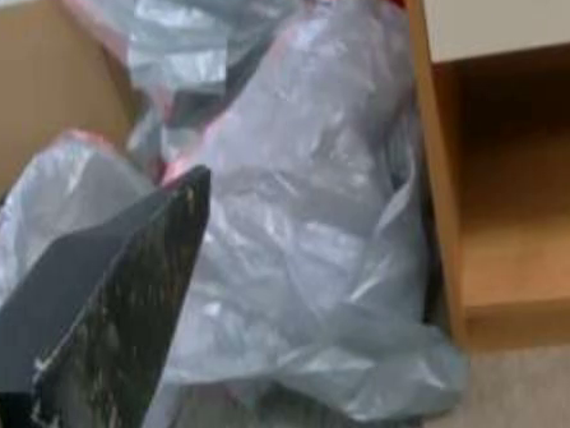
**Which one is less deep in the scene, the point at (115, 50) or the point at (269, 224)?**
The point at (269, 224).

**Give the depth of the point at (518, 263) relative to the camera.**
23.2 inches.

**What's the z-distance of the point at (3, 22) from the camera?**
36.7 inches.

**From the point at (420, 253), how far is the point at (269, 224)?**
5.7 inches.

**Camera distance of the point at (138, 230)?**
4.2 inches.

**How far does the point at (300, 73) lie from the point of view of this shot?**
24.5 inches.

